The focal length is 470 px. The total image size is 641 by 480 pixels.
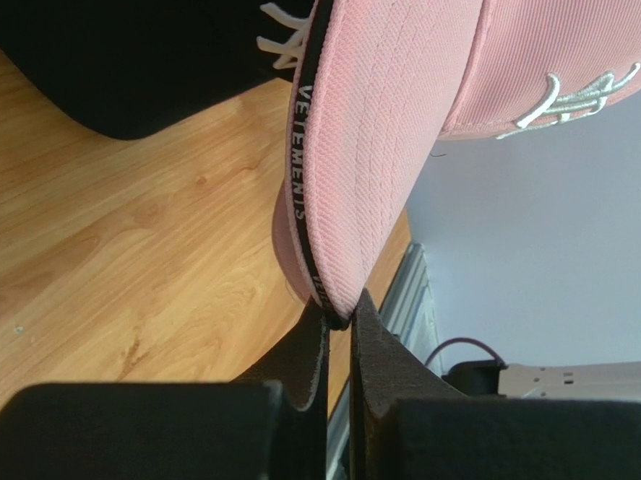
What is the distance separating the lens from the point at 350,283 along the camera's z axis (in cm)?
11.5

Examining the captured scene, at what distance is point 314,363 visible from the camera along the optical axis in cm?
8.6

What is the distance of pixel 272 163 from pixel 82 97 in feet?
0.598

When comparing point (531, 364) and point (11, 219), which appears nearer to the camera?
point (11, 219)

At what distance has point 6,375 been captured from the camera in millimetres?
187

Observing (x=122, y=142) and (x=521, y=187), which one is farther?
(x=521, y=187)

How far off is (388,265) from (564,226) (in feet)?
0.905

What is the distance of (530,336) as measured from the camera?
0.783 metres

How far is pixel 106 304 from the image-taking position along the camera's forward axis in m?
0.229

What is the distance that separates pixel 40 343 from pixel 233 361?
0.136m

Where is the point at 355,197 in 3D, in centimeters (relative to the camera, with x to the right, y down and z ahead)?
(0.8, -1.0, 10.7)

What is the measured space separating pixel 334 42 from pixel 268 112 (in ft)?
0.945

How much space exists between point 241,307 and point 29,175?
0.161 metres

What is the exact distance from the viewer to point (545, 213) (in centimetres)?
67.1

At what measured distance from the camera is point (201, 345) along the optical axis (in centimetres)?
28.9

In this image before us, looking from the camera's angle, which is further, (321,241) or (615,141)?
(615,141)

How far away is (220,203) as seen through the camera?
30.9cm

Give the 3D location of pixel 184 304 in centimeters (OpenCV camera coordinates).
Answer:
(-7.9, 3.7, 27.7)

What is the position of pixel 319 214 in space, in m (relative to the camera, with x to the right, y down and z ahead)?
(0.000, -0.005, 0.099)

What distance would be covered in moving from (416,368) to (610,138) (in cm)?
64.7

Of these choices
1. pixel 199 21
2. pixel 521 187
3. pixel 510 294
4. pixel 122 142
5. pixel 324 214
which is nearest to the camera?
pixel 324 214

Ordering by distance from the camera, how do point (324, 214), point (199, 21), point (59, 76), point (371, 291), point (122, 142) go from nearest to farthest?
point (324, 214)
point (199, 21)
point (59, 76)
point (122, 142)
point (371, 291)

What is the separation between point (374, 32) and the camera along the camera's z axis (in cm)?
9.6
